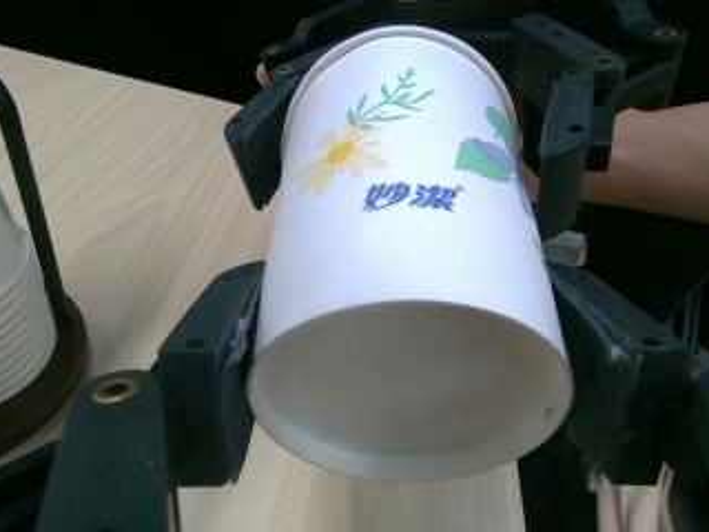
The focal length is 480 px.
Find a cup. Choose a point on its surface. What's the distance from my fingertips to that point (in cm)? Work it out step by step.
Where the fingertips would meet: pixel (396, 298), depth ≈ 11.4 cm
Cup: pixel (406, 289), depth ≈ 6.5 cm
Ahead = object depth - fingertip depth = 6.5 - 11.4 = -4.9 cm
Right of the fingertips ≈ -0.3 cm
Down from the fingertips ≈ -0.4 cm
Total distance = sqrt(ahead^2 + right^2 + down^2) = sqrt((-4.9)^2 + (-0.3)^2 + (-0.4)^2) = 4.9 cm
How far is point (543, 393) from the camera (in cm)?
7.7
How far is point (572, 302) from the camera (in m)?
0.082
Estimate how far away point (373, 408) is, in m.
0.082
